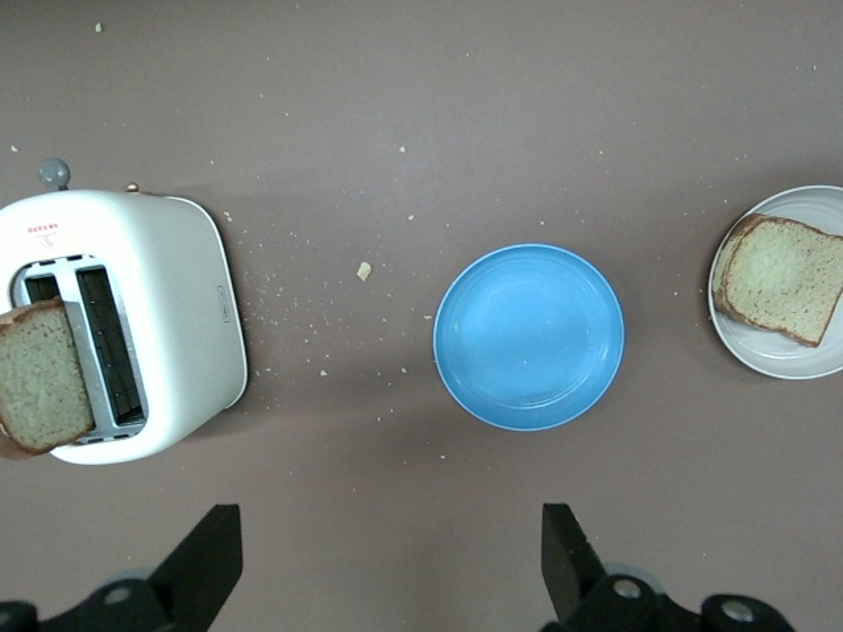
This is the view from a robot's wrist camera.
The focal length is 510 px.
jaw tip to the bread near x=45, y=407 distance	34.3 centimeters.
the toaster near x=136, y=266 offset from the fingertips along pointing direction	23.5 centimeters.
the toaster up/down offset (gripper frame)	Up 8.4 centimeters.
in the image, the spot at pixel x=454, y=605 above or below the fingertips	Below.
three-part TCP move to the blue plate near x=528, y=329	Right 12.0 centimeters, up 2.0 centimeters and forward 38.6 centimeters.
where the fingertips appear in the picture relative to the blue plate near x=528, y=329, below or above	Below.
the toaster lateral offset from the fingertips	Left 21.3 centimeters.
